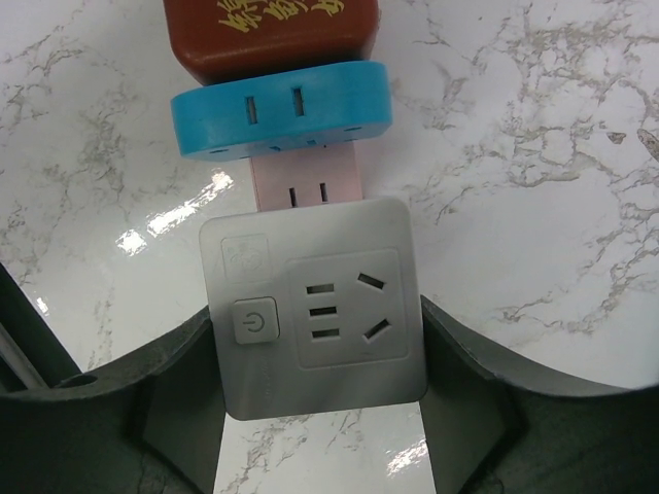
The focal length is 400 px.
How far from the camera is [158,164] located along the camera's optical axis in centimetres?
19.2

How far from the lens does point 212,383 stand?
113mm

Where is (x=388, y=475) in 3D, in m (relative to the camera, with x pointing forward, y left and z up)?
(0.208, -0.032, -0.119)

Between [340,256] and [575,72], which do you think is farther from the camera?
[575,72]

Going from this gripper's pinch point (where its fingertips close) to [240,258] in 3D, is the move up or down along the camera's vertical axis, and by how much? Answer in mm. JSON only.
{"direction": "up", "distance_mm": 18}

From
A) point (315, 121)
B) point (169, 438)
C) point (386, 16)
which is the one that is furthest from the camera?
point (386, 16)

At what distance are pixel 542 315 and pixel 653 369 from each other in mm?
64

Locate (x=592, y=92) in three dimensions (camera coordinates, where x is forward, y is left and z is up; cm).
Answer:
(18.7, -12.4, 7.3)

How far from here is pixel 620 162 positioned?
19.0cm

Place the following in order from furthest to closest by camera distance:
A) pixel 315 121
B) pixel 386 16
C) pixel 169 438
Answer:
pixel 386 16
pixel 315 121
pixel 169 438

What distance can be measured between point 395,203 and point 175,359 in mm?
66

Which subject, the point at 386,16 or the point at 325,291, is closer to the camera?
the point at 325,291

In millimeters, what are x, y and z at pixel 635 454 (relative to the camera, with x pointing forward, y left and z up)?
(43, -33, -22)

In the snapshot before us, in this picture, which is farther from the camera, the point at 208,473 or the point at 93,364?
the point at 93,364

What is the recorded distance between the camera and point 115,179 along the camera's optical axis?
0.635 ft

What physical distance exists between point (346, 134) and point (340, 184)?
0.046 metres

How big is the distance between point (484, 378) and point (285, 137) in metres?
0.077

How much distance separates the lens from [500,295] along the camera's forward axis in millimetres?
198

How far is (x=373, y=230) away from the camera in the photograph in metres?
0.109

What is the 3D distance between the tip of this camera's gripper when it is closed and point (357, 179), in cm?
5.6

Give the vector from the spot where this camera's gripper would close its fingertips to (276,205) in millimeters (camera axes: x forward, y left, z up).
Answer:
(22, 20, 39)

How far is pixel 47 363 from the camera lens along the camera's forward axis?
20.7 centimetres

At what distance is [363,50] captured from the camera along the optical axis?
11.0 centimetres

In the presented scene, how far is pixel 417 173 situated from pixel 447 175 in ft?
0.047

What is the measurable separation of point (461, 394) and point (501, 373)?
0.54 inches

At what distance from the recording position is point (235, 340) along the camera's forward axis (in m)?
0.112

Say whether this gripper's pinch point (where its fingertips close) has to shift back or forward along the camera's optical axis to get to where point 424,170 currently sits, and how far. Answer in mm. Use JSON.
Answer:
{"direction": "forward", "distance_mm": 43}
